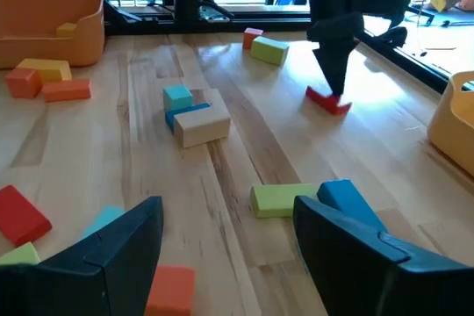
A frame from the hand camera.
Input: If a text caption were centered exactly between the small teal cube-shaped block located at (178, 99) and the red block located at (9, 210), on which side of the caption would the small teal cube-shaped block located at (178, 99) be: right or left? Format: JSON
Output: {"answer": "right"}
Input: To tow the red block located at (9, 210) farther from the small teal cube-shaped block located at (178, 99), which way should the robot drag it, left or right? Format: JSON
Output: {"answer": "left"}
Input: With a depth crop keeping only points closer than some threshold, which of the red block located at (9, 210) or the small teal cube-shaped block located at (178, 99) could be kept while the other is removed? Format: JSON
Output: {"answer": "the red block"}
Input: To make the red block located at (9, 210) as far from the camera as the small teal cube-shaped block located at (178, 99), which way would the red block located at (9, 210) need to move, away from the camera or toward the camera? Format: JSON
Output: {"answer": "away from the camera"}
